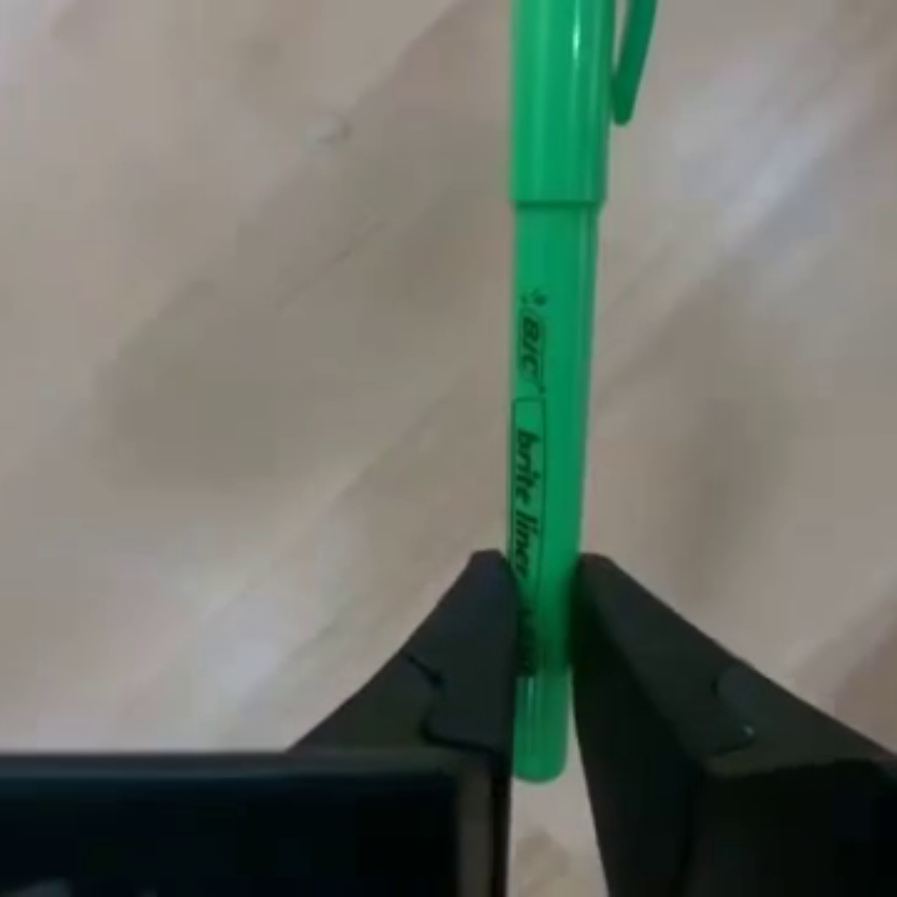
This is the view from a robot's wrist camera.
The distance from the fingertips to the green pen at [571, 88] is 0.063 metres.
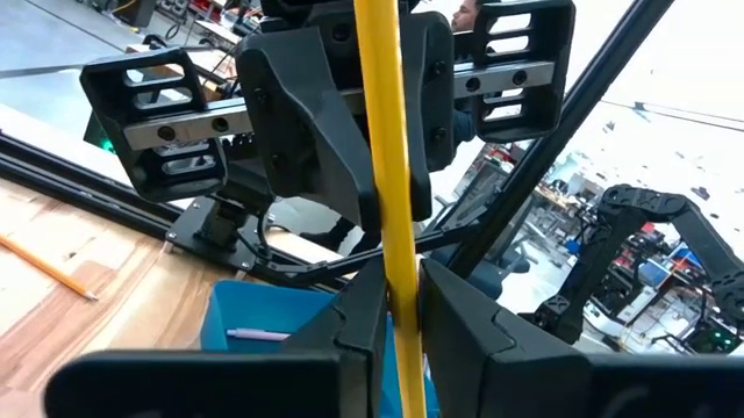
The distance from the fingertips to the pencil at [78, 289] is 0.445 metres.
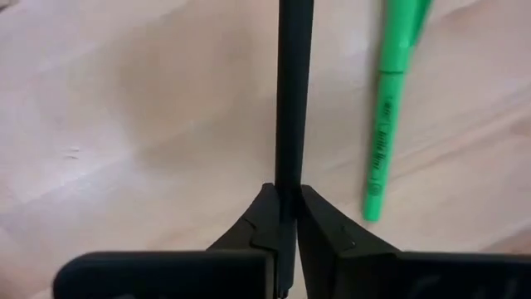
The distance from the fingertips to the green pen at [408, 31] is 0.080 metres.
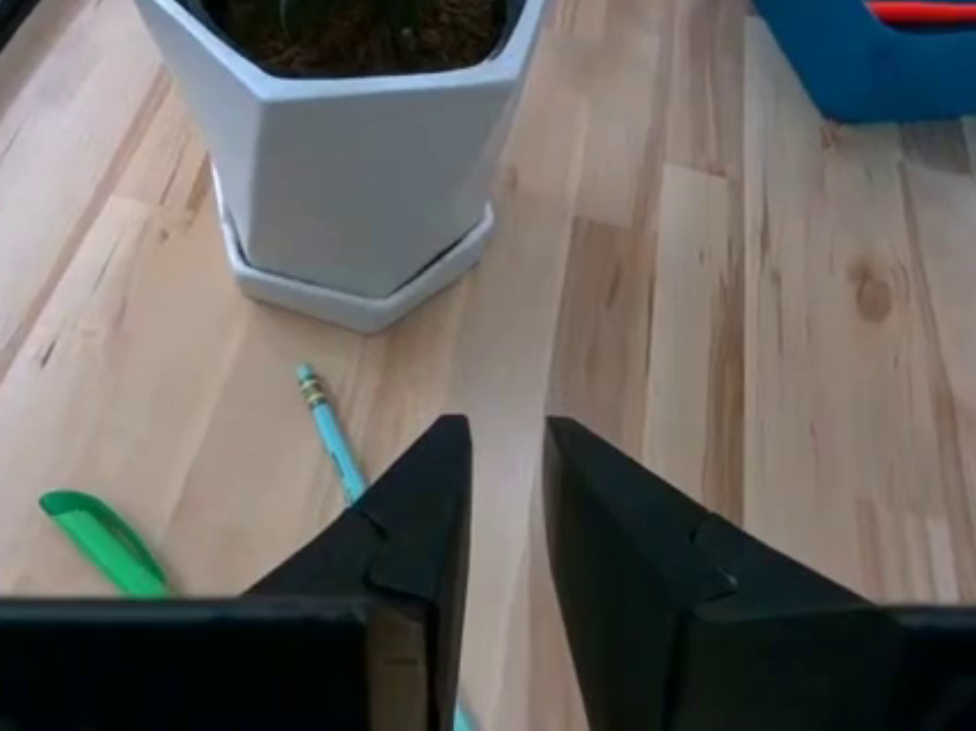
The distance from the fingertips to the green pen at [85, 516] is 0.223 metres.
